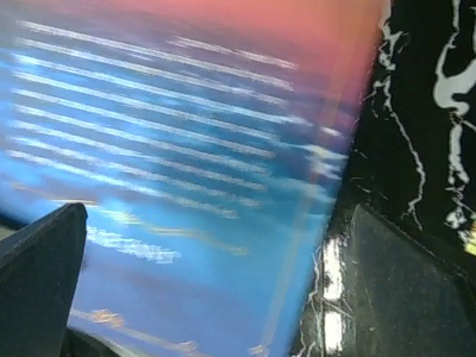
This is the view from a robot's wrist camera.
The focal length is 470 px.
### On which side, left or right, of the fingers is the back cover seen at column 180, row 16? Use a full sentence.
Compared with the jaws, the back cover seen at column 180, row 16 is off to the left.

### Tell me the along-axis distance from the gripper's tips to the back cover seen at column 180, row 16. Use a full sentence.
The axial distance from the jaws to the back cover seen at column 180, row 16 is 56 millimetres.

